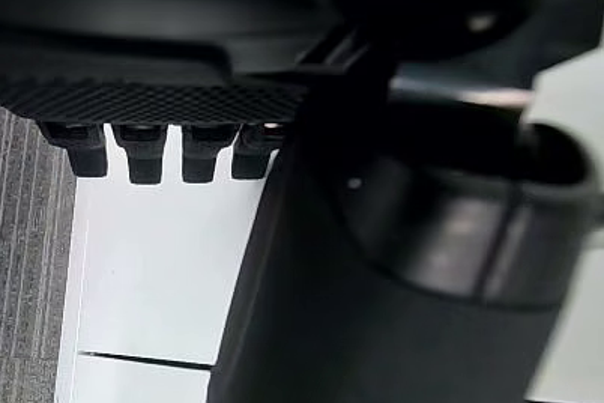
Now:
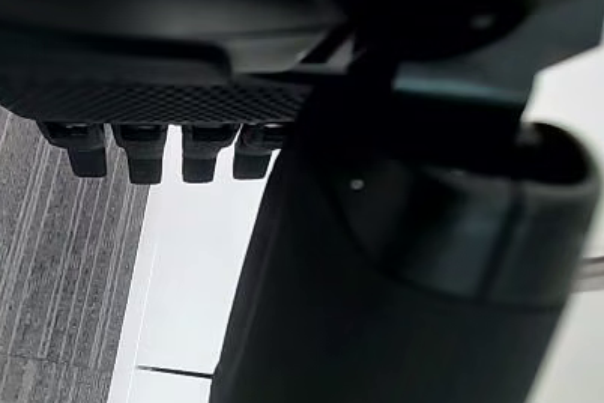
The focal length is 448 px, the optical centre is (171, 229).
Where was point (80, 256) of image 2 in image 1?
[9, 242]
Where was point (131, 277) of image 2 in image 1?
[68, 259]
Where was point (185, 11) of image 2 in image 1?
on the gripper
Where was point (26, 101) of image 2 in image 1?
on the gripper
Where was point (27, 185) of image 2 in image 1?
out of view
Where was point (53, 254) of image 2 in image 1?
out of view
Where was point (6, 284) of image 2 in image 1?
out of view
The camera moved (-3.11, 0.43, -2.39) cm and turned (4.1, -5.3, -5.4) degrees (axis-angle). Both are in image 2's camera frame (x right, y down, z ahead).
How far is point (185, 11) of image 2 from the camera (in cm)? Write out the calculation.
Match in image 1: it moves with the camera, so can't triangulate
Depth by eye: about 4.8 cm
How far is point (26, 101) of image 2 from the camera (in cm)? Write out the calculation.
Match in image 1: it moves with the camera, so can't triangulate
Depth by eye: about 7.8 cm
